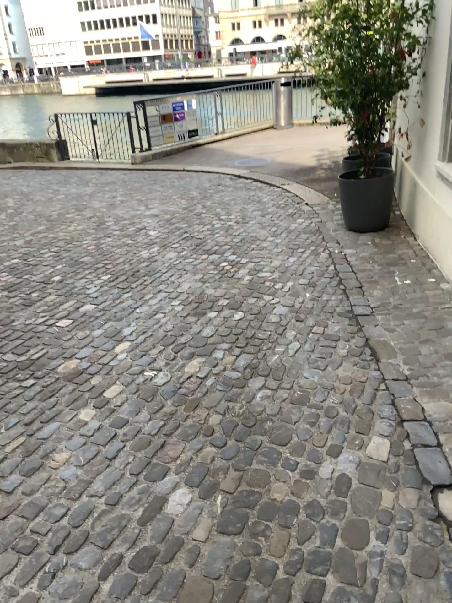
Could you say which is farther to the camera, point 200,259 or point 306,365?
point 200,259

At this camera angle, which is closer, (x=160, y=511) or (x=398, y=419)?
(x=160, y=511)

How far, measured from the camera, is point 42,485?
6.83 feet

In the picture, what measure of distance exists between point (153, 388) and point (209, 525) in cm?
99

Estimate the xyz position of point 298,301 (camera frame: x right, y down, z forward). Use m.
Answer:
(0.54, 0.05, 3.68)

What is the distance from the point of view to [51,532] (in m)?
1.86

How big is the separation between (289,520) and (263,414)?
0.66 meters

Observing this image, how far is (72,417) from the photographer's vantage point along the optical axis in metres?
2.52

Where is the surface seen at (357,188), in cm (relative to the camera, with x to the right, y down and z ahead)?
(128, -103, 482)

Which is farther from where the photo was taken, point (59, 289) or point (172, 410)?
point (59, 289)

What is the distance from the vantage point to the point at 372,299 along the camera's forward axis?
11.9ft

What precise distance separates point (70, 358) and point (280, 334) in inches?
52.0

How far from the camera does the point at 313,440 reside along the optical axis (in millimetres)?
2264

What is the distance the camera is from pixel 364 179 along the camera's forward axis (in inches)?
190

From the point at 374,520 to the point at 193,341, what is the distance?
5.37ft

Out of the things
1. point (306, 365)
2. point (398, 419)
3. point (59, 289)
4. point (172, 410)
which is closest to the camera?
point (398, 419)

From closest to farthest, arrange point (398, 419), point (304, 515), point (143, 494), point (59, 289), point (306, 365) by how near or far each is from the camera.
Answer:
point (304, 515) < point (143, 494) < point (398, 419) < point (306, 365) < point (59, 289)

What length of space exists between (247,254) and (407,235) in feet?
5.23

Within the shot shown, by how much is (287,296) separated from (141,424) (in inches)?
67.2

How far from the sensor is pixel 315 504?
1.92 meters

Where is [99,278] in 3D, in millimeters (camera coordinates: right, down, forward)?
(-1109, -149, 4398)

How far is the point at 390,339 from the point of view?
3.06 metres

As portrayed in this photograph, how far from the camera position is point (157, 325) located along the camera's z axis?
3439 mm
